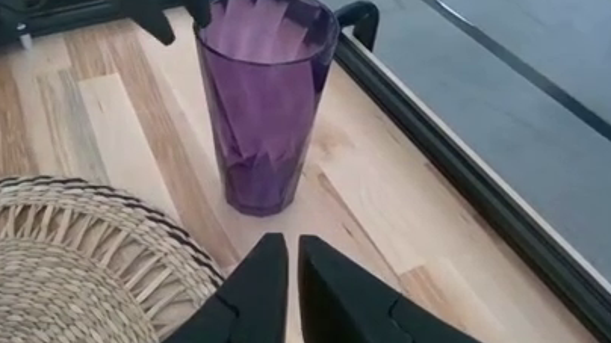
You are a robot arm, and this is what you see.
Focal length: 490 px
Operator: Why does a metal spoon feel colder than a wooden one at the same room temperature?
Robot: Metal conducts heat away from your hand faster than wood does.
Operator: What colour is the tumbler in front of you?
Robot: Purple
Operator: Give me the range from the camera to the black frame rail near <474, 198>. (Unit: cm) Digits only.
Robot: 41.3
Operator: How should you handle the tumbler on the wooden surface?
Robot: Grip its sides gently, keeping it upright
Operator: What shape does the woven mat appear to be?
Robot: Round
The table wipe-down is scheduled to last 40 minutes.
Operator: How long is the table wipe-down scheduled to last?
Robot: The table wipe-down is scheduled to last 40 minutes.
